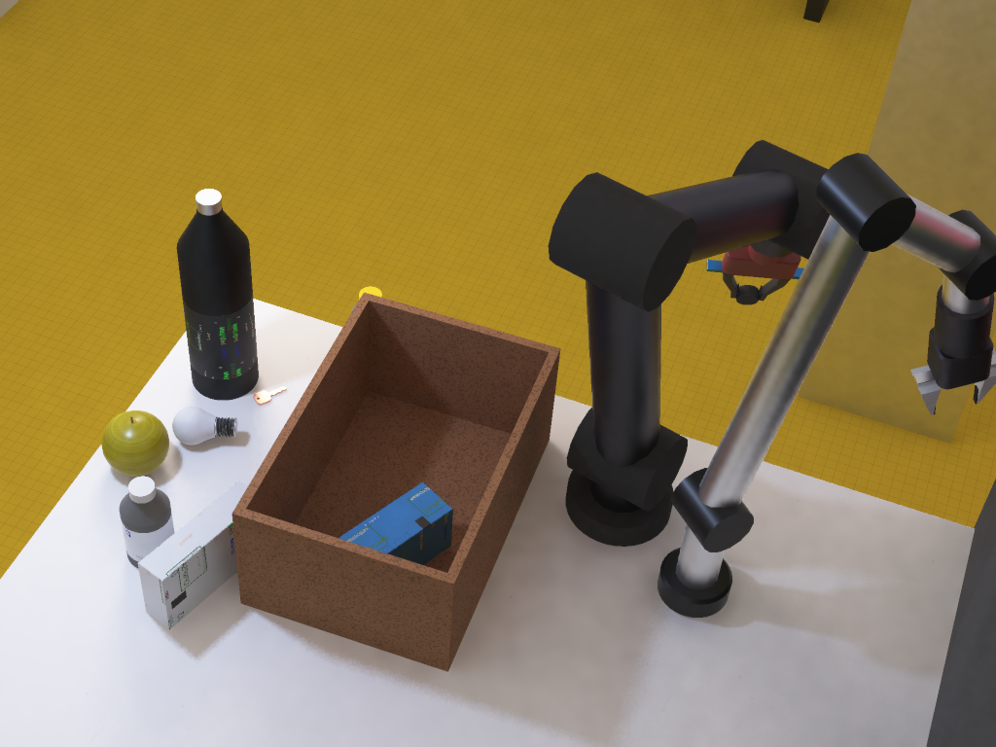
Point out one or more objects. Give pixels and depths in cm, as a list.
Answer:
- key (266,396): 211.8 cm
- cap (748,295): 207.0 cm

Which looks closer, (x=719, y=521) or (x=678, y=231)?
(x=678, y=231)

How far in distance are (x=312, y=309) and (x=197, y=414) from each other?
147.3 centimetres

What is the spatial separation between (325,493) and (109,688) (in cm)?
36.3

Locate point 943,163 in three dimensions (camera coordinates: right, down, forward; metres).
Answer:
(0.795, -0.374, 2.876)

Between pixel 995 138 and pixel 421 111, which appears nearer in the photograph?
pixel 995 138

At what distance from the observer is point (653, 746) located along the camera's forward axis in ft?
5.896

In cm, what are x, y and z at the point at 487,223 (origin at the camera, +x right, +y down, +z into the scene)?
(-2.4, -34.7, 371.9)

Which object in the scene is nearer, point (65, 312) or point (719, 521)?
point (719, 521)

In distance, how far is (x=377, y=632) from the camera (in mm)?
1841

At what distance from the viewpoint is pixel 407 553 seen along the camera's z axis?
6.227 feet

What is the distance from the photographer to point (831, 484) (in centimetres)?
207.5

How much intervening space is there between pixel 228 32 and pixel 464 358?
94.48 inches

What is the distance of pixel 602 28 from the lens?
428.1 centimetres

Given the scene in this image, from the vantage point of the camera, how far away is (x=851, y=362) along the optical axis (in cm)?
327.3

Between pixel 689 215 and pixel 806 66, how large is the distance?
8.991 ft

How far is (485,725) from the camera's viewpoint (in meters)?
1.803

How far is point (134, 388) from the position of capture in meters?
3.304
